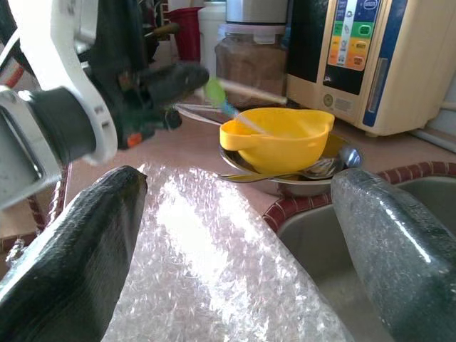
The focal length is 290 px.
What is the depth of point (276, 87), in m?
0.532
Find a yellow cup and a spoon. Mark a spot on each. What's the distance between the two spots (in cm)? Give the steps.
Yellow cup: pixel (295, 144), depth ≈ 27.5 cm
Spoon: pixel (325, 167), depth ≈ 30.0 cm
Gap across the image ≈ 4.4 cm
Depth gap = 30.0 − 27.5 = 2.5 cm
Total distance = √(gap across the image² + depth gap²) = √(4.4² + 2.5²) = 5.1 cm
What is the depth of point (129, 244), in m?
0.081
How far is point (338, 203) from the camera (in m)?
0.093
